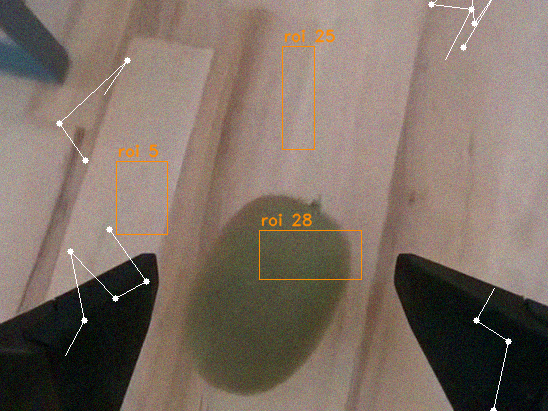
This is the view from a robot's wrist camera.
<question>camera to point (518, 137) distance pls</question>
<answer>Maybe 16.7 cm.</answer>
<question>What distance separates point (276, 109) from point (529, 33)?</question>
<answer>I get 11.8 cm.</answer>
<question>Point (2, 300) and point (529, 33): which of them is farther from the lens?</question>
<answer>Point (529, 33) is further.</answer>
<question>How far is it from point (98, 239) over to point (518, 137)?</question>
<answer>Around 18.6 cm.</answer>
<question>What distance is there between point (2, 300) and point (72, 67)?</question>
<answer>Straight line: 10.8 cm.</answer>
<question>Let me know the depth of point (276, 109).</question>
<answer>Depth: 16.5 cm.</answer>
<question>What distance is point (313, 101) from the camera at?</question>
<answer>Looks like 16.6 cm.</answer>
